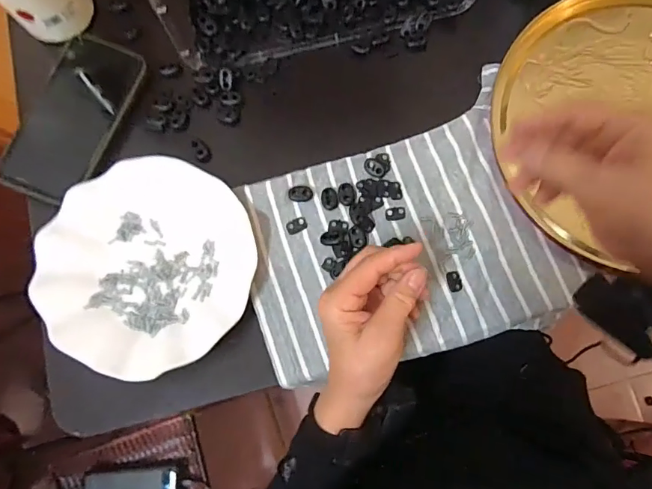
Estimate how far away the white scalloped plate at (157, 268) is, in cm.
39.4
